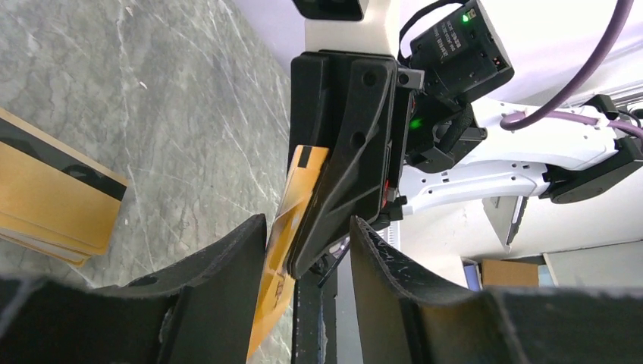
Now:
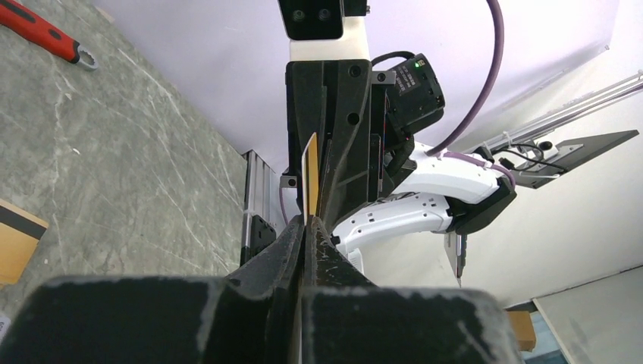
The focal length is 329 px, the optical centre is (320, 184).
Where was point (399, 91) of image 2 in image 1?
moved
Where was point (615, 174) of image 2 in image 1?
out of view
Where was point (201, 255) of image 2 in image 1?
[264, 206]
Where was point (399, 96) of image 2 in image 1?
moved
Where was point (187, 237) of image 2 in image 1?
[252, 187]
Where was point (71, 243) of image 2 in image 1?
[148, 199]
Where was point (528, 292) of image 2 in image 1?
[541, 247]
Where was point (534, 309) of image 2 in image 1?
[543, 263]
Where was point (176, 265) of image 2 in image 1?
[243, 218]
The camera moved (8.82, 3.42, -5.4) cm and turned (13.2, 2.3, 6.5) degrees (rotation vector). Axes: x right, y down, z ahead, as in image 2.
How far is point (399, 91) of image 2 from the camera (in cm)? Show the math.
Match in image 1: it moved, so can't triangulate
Depth by eye ≈ 29.3 cm
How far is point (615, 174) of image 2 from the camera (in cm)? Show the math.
Match in image 1: out of view, so can't triangulate
Depth by eye ≈ 133.4 cm
